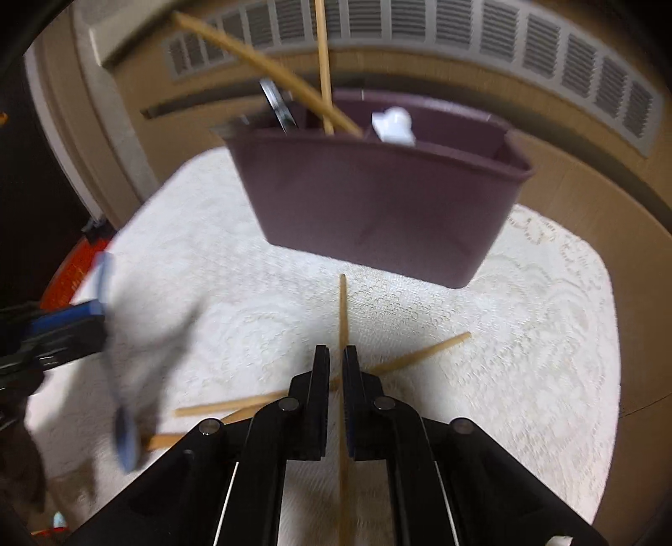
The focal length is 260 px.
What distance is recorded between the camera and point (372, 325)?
0.158m

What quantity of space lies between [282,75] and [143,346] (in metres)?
0.210

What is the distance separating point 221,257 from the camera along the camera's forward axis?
20.1 centimetres

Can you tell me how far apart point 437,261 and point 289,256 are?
0.108 metres

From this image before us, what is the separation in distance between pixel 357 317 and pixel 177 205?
0.251 m

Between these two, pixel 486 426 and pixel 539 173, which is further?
pixel 539 173

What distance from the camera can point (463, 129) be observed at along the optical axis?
0.456 ft

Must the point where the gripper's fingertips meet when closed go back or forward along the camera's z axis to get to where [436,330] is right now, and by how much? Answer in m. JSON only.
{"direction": "forward", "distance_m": 0.022}

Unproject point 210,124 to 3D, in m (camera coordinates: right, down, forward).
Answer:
(-0.178, -0.232, 0.290)

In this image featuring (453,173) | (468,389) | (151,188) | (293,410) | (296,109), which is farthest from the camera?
(151,188)

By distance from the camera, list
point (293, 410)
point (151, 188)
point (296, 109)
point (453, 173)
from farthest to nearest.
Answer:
1. point (151, 188)
2. point (296, 109)
3. point (453, 173)
4. point (293, 410)

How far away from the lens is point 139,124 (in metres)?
0.323

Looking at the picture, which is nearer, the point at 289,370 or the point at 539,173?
the point at 289,370

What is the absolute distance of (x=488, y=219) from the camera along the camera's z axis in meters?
0.117

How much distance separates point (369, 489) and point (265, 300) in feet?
0.447

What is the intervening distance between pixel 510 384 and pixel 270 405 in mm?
140

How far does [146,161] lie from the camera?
1.314ft

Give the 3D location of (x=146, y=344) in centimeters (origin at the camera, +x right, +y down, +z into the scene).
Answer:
(-14.6, 4.6, 15.9)

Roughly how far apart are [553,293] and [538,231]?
0.068 m

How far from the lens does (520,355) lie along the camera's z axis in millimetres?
134

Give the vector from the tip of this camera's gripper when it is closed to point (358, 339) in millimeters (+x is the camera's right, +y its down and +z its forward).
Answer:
(14, -4, 24)

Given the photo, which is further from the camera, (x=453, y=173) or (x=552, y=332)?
(x=552, y=332)

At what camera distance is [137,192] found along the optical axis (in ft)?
1.340

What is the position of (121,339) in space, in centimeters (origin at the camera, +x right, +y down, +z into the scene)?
(-18.1, 4.6, 16.1)

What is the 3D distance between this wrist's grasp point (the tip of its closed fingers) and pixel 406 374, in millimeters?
44

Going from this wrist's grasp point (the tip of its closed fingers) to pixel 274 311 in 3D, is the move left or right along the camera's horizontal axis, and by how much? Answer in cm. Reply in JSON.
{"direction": "left", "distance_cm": 4.1}

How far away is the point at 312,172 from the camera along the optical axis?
0.133 meters
